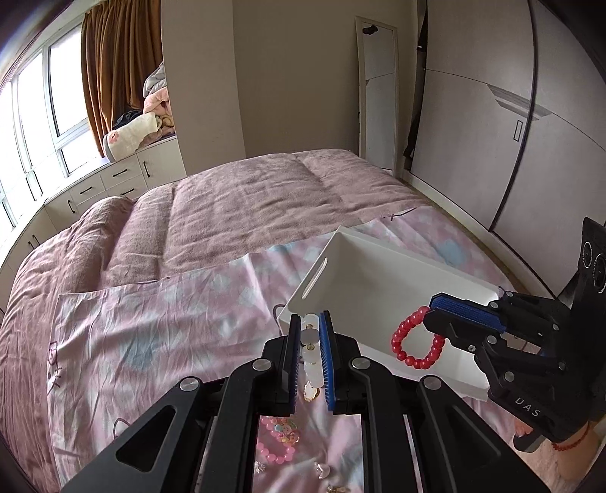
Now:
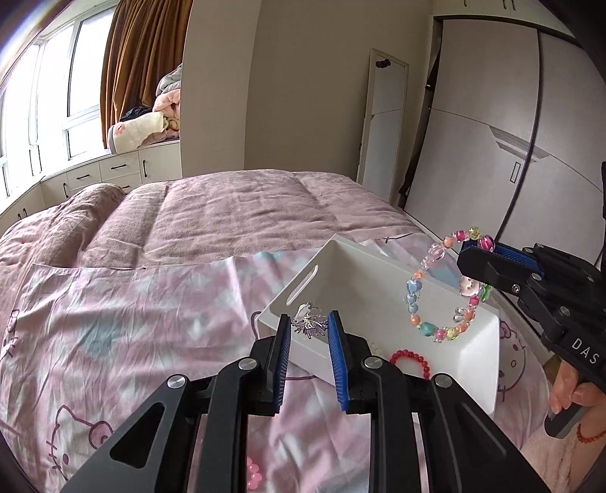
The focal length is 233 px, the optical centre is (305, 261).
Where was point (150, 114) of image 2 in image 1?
[141, 116]
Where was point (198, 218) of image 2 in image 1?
[209, 218]
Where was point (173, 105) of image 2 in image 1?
[163, 103]
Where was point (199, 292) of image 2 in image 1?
[223, 293]
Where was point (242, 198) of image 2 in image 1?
[249, 190]
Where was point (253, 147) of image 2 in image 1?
[251, 130]
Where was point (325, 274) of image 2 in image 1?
[334, 265]
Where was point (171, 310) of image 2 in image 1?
[200, 314]
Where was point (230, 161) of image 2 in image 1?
[231, 146]
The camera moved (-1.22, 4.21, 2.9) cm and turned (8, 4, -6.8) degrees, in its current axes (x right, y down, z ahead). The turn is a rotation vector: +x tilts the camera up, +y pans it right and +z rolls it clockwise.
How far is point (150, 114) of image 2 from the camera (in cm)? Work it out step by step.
In image 1: (141, 116)
Lens distortion: too large to triangulate
Depth ≈ 108.5 cm
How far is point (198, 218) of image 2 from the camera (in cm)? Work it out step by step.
In image 1: (209, 218)
Lens distortion: too large to triangulate
Depth ≈ 54.1 cm
